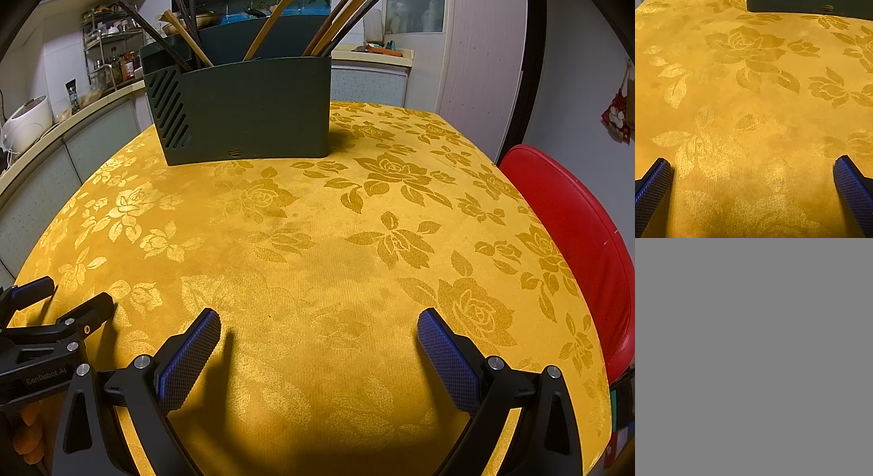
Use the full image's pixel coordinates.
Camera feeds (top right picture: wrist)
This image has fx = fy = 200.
> Can you tell how far pixel x=697, y=21 is from the camera?
Approximately 22.0 cm.
> I want to know how far pixel x=730, y=180 is from the camera.
Approximately 11.5 cm.
> Estimate the depth separation of pixel x=787, y=7 relative to pixel x=651, y=82.
Approximately 5.9 cm.
> Checking: how far is pixel x=684, y=38 from my camera right now?
Approximately 19.9 cm.
